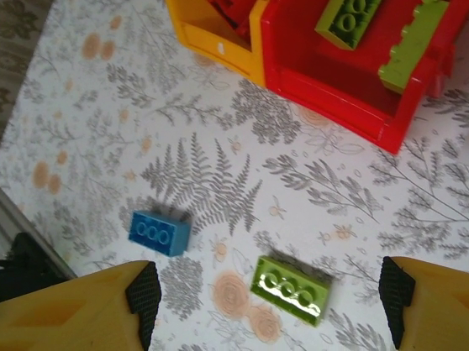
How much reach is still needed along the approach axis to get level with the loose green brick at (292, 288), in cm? 12.3
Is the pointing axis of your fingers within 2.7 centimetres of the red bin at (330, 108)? nope
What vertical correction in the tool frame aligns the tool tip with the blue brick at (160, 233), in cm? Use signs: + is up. -14.1
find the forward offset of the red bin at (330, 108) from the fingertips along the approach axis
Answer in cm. 16.2
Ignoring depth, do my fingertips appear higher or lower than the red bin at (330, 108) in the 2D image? lower
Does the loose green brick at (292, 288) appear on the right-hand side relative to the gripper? yep
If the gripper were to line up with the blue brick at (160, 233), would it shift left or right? left
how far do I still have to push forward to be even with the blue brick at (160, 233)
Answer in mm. 190
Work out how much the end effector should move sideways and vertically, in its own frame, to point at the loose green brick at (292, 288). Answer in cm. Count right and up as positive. [2.2, -14.2]
